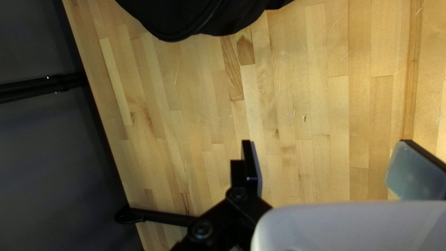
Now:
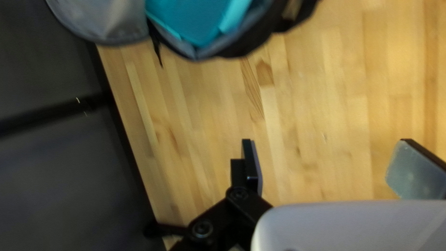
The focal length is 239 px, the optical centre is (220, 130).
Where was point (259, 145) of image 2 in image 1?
[238, 127]
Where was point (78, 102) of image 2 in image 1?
[45, 77]
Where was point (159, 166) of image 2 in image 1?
[133, 149]
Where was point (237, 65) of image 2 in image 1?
[217, 42]
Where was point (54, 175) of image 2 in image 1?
[17, 155]
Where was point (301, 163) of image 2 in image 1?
[279, 146]
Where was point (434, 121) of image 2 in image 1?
[413, 103]
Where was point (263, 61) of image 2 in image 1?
[244, 38]
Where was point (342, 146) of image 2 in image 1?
[322, 129]
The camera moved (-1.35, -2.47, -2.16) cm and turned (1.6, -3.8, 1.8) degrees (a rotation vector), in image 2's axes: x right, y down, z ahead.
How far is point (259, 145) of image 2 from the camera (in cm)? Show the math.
In image 1: (238, 127)
Lens distortion: small
Corrected for the turn = (238, 127) rotated by (-1.6, 3.8, -1.8) degrees = (254, 133)
Parallax in y = 133 - 145 = -12 px
Pixels from centre = 133 - 130 = 3 px
Depth = (focal length * move down - pixels from centre * move ahead) / parallax = (239 * (-2.47) - 3 * (-2.16)) / (-12) = (-590.33 - (-6.48)) / (-12) = -583.85 / (-12) = 48.7 cm
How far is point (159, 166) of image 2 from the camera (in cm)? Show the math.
In image 1: (133, 149)
Lens distortion: small
Corrected for the turn = (133, 149) rotated by (-1.6, 3.8, -1.8) degrees = (151, 158)
Parallax in x = 151 - 159 = -8 px, too small to triangulate
Depth ≈ 65.1 cm
